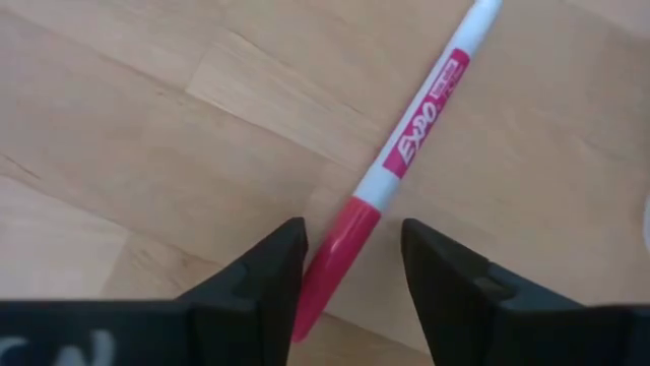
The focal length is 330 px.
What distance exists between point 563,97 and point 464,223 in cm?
6.2

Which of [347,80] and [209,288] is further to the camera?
[347,80]

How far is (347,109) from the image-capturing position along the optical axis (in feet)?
0.37

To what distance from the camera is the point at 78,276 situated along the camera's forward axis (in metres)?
0.10

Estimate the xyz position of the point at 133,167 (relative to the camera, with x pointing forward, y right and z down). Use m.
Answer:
(0.104, -0.060, -0.004)

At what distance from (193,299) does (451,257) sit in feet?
0.18

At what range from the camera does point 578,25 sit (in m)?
0.12

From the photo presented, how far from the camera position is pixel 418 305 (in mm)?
96

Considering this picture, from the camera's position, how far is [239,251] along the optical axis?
0.10 metres

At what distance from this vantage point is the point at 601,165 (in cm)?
11.9

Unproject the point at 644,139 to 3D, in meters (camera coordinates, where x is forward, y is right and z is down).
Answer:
(0.122, 0.120, -0.015)

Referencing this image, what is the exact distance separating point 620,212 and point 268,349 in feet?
0.43

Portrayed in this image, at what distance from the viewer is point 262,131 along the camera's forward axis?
109 millimetres

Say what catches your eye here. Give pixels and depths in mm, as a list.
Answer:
- red marker (400, 162): 108 mm

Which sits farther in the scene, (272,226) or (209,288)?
(272,226)

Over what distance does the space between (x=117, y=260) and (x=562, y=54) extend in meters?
0.17

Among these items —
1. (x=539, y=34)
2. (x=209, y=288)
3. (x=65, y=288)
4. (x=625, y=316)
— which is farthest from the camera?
(x=539, y=34)

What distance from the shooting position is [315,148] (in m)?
0.11
